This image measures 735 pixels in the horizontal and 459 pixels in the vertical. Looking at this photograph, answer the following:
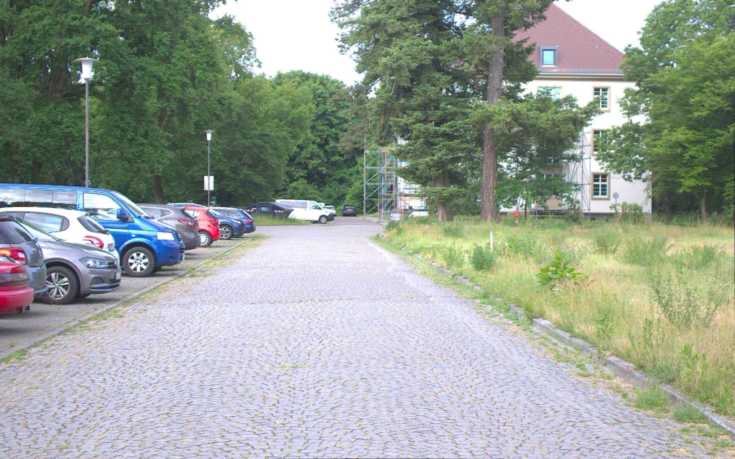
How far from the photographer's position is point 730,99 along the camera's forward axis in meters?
71.2

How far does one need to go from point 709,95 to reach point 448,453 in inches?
2736

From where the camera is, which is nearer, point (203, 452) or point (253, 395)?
point (203, 452)

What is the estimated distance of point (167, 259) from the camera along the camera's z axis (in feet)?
94.6

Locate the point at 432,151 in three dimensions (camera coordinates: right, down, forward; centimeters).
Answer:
(356, -388, 6992)

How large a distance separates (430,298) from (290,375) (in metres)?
10.3

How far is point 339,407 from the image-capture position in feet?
31.9

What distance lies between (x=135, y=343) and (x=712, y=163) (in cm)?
6402

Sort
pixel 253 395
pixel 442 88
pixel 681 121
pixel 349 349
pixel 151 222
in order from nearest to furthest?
pixel 253 395
pixel 349 349
pixel 151 222
pixel 442 88
pixel 681 121

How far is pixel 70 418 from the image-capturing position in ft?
30.7

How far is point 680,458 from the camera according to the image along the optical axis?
26.9 feet

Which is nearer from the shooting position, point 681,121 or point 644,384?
point 644,384

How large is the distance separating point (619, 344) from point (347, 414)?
16.6 ft

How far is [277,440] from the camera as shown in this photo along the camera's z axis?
27.4ft

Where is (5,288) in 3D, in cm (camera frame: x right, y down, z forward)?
(-414, 73, 1513)

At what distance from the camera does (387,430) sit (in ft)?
29.0

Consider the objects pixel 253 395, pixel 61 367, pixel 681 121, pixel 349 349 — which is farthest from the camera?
pixel 681 121

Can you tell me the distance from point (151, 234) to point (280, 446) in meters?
20.8

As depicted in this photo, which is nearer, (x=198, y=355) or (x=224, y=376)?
(x=224, y=376)

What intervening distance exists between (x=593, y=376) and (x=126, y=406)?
14.9 feet

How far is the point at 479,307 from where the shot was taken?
798 inches

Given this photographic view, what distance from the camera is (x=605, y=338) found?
14.0 metres

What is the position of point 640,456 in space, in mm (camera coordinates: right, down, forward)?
(1727, 1441, 8218)
